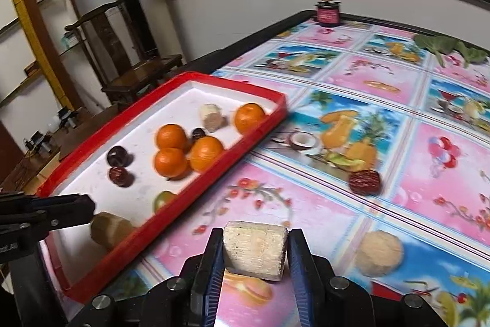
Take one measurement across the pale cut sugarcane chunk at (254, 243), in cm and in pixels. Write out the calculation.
True size ≈ 2.5 cm
Edge pixels: (251, 276), (256, 222)
Apparent size = √((256 − 251)² + (276 − 222)²) = 54 px
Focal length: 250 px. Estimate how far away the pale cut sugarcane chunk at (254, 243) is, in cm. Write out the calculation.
Depth = focal length × true size / apparent size = 250 × 2.5 / 54 = 11.6 cm
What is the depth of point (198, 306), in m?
0.072
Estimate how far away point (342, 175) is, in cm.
21.8
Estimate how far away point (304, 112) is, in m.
0.293
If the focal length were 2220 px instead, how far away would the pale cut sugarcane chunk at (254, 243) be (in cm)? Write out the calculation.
Depth = focal length × true size / apparent size = 2220 × 2.5 / 54 = 102.8 cm
